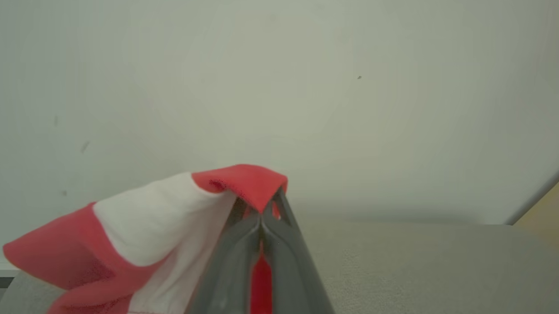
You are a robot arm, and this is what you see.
please estimate depth for pixel <161, 62>
No need to be exact.

33 cm

How far from the camera would you say pixel <378, 63> is? No need to be exact.

39 cm

Say the depth of pixel <12, 117>. No need to be exact.

31 cm

Depth to pixel <78, 127>, please. No need to be exact.

34 cm

Report the depth value at pixel <20, 52>. No need to be exact.

28 cm

